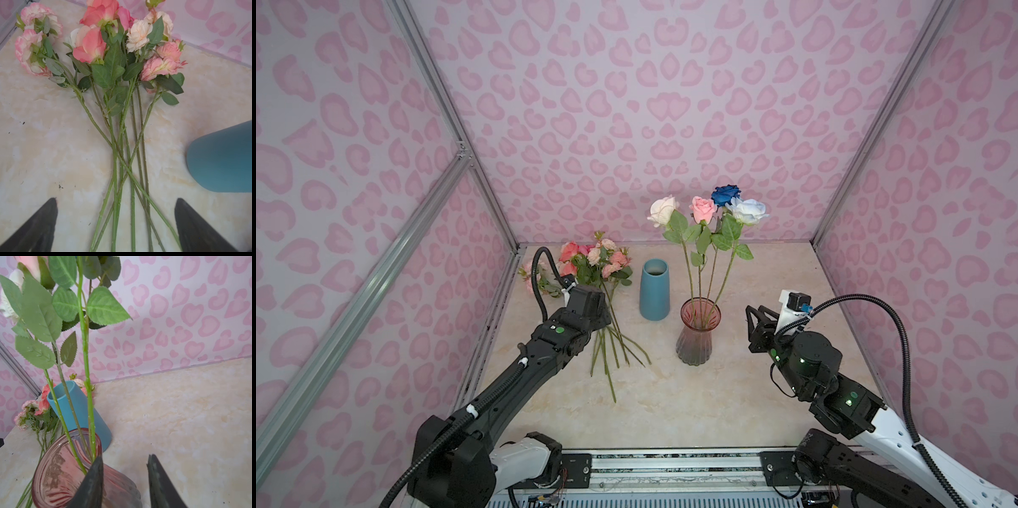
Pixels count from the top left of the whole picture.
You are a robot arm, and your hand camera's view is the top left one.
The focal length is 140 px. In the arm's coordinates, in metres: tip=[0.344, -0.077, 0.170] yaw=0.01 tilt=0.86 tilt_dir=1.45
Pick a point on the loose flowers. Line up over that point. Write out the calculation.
Loose flowers: at (114, 65)
Spot straight below the gripper: (99, 195)
Error right in the picture ≈ 0.019 m
Error up in the picture ≈ 0.212 m
Picture right, in the arm's axes = (cos(yaw), sin(yaw)) = (cos(0.01), sin(0.01)) = (1.000, 0.010)
Picture up, in the arm's axes = (-sin(yaw), cos(yaw)) = (-0.010, 1.000)
Move = error right × picture right + error up × picture up = 0.019 × (1.000, 0.010) + 0.212 × (-0.010, 1.000) = (0.017, 0.212) m
Goal = tip + move = (0.344, -0.077) + (0.017, 0.212) = (0.361, 0.135) m
Length of the move = √(0.017² + 0.212²) = 0.213 m
Lined up before moving (within 0.02 m)? 0.213 ≥ 0.02, so no
